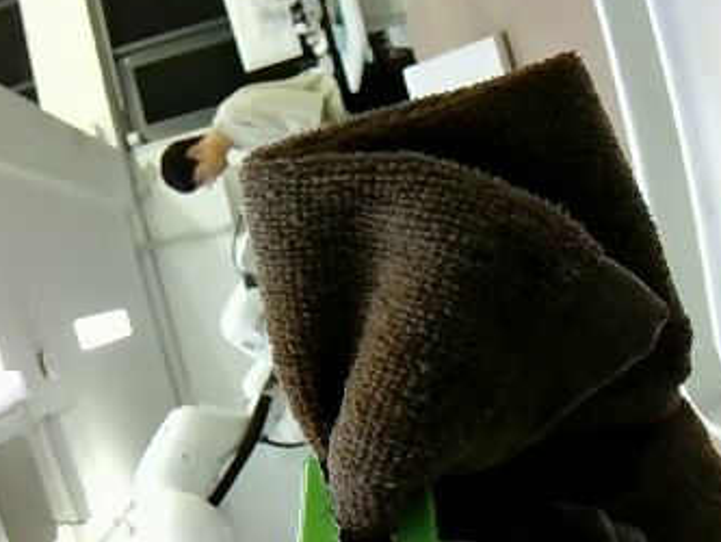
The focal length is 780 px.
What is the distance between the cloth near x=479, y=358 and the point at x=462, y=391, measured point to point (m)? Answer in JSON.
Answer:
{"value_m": 0.006}
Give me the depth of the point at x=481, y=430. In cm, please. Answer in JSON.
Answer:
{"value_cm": 11.9}
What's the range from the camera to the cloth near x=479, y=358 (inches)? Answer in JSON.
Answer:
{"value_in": 4.6}
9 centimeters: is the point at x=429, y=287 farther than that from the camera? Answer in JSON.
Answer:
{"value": true}
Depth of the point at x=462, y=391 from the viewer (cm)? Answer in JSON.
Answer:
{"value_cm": 11.7}
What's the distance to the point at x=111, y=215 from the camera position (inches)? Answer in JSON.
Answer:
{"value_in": 228.0}
